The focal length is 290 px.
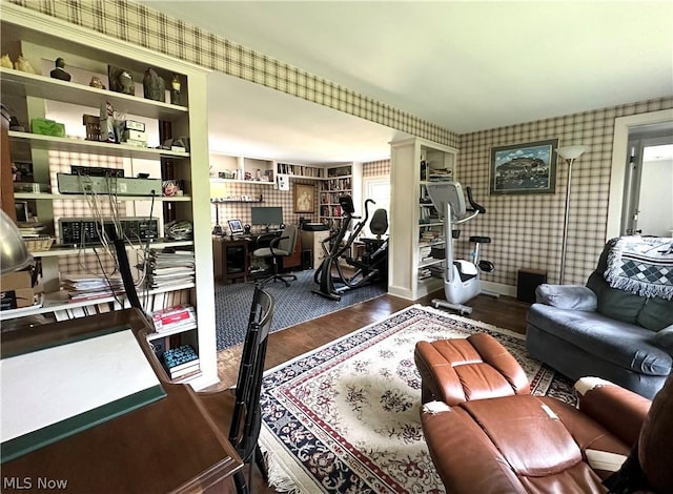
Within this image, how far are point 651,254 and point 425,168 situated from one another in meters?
2.47

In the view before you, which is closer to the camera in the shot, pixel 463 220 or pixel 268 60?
pixel 268 60

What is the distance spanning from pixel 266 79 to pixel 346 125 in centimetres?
125

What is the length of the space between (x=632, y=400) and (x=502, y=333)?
184 cm

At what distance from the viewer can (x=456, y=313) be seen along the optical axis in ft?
11.1

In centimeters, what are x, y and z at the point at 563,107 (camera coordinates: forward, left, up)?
(329, -253, 156)

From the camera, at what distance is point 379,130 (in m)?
3.49

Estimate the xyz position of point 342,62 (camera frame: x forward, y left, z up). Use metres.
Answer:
(2.29, -0.04, 1.44)

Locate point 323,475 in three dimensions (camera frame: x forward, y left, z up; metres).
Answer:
(1.35, 0.06, -1.05)

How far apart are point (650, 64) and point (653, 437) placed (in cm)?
304

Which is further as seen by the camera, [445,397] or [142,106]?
[142,106]

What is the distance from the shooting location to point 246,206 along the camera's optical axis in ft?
18.7

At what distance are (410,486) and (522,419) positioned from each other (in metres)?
0.57

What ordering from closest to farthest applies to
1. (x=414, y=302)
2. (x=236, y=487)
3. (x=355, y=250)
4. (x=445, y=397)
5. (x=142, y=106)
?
(x=236, y=487), (x=445, y=397), (x=142, y=106), (x=414, y=302), (x=355, y=250)

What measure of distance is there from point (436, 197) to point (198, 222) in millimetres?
2633

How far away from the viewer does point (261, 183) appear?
223 inches

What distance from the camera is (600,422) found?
114 cm

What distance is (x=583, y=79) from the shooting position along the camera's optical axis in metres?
2.57

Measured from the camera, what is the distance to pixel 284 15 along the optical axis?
5.72ft

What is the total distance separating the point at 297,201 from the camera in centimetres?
641

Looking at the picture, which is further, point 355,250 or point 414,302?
point 355,250

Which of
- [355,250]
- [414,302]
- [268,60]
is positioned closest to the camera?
[268,60]

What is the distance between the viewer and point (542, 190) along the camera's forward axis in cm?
380
